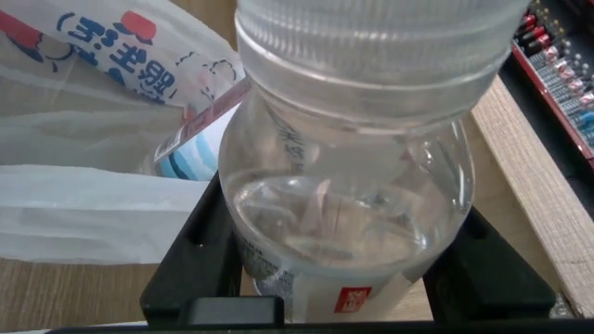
Q: What is the depth value of the spot at pixel column 546, row 58? Use centimetres. A rough figure will do.
A: 106 cm
Q: Which sits in front relative to the camera, the spot at pixel column 572, row 72 or the spot at pixel column 72, row 312?
A: the spot at pixel column 72, row 312
Q: please estimate depth for the spot at pixel column 206, row 69
Use centimetres. A rough figure will do.
A: 30 cm
Q: Depth to the spot at pixel column 135, row 19, please. Use centimetres. A rough figure will do.
A: 25 cm
Q: Estimate the camera's range to the spot at pixel column 129, row 96. Use centimetres. A rough figure will do.
A: 28 cm
